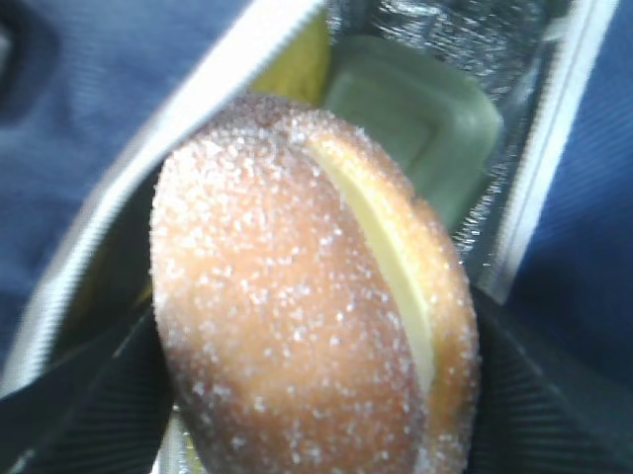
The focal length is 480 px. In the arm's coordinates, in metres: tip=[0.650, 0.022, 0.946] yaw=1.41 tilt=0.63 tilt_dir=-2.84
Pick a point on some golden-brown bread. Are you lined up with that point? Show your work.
Golden-brown bread: at (307, 367)
Spot straight below the gripper: (314, 320)
Offset right in the image ≈ 0.012 m
Offset up in the image ≈ -0.003 m
Image right, in the arm's axes = (cos(yaw), sin(yaw)) = (cos(1.41), sin(1.41)) = (0.160, 0.987)
Image up, in the arm's axes = (-sin(yaw), cos(yaw)) = (-0.987, 0.160)
Move = offset right · image right + offset up · image up = 0.012 · (0.160, 0.987) + (-0.003) · (-0.987, 0.160) = (0.005, 0.011) m
Goal = tip + move = (0.650, 0.022) + (0.005, 0.011) = (0.655, 0.033) m
Distance to move = √(0.005² + 0.011²) = 0.012 m
Lined up (within 0.02 m)? 0.012 < 0.02, so yes
